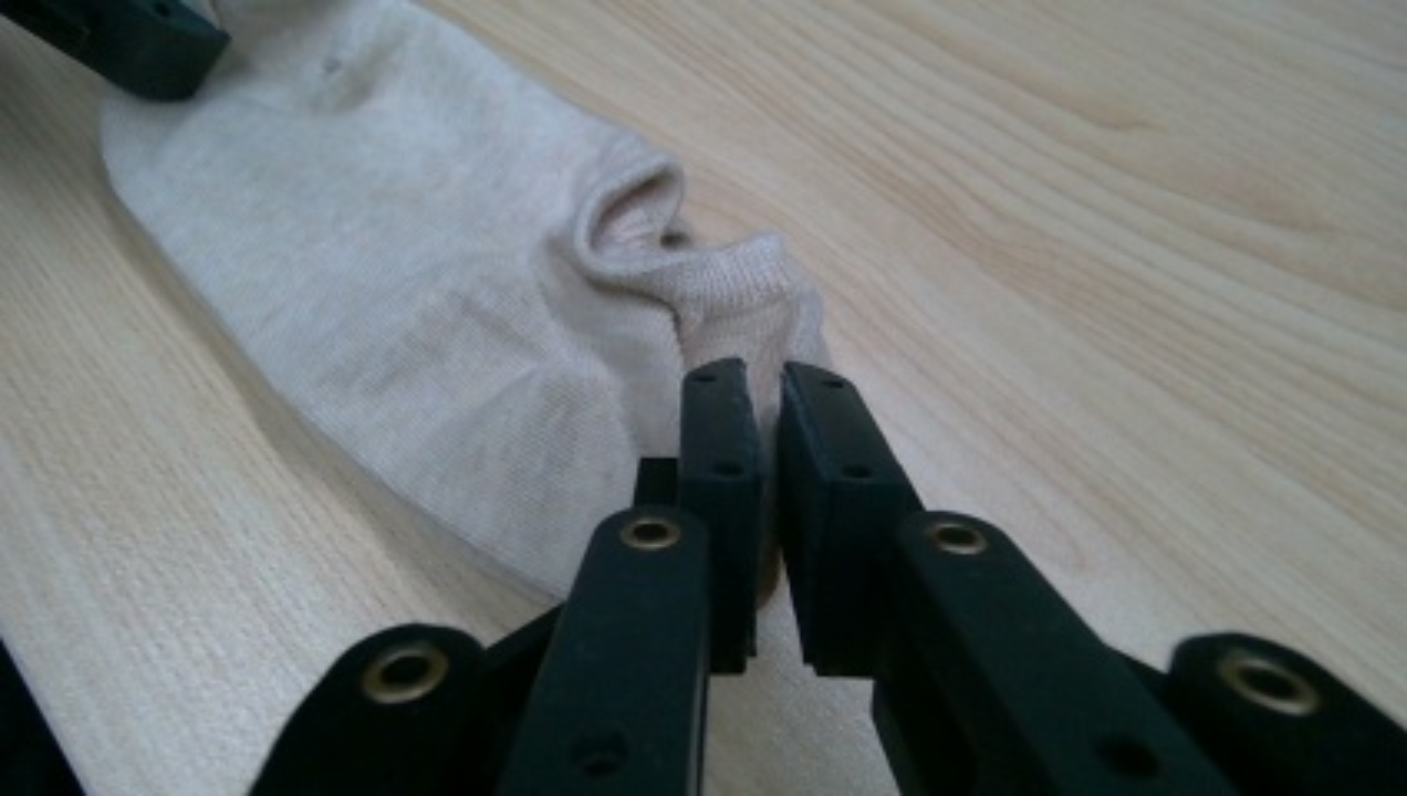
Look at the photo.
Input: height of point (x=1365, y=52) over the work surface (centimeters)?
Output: 0.0
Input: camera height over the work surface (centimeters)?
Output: 12.1
